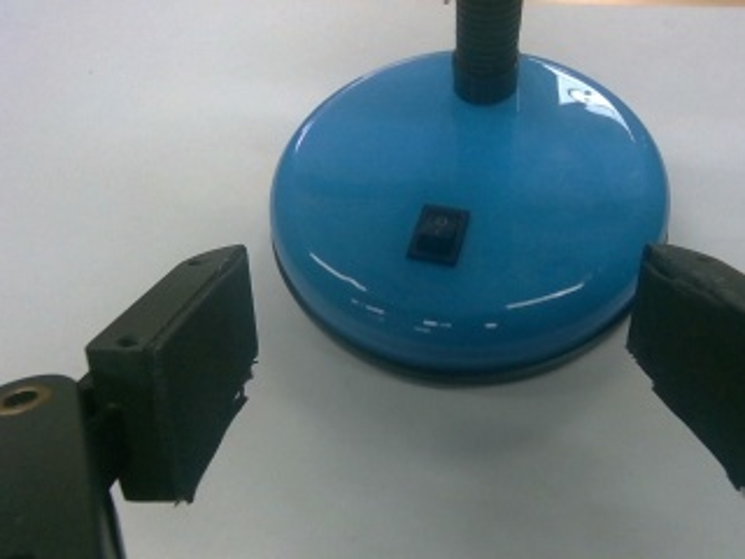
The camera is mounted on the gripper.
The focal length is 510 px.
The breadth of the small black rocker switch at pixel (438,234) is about 1.5 centimetres.
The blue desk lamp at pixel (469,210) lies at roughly 16.4 centimetres from the camera.
